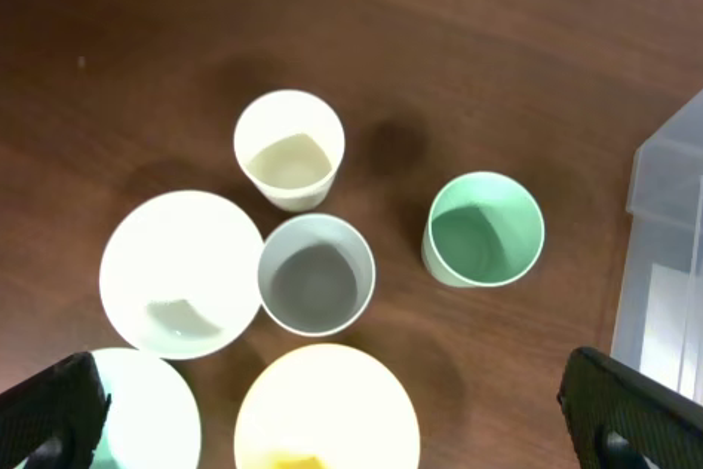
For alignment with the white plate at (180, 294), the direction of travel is left.
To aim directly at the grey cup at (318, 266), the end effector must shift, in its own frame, down.
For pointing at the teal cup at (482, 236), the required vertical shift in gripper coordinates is down.
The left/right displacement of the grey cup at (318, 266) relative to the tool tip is 1.5 cm left.
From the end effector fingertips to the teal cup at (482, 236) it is 32.2 cm.
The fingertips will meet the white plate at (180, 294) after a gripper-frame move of 12.6 cm left, 16.1 cm down and 24.5 cm forward.
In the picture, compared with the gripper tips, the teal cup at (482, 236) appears higher.
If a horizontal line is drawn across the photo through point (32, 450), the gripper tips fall above it.
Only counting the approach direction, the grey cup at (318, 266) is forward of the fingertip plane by 25.6 cm.
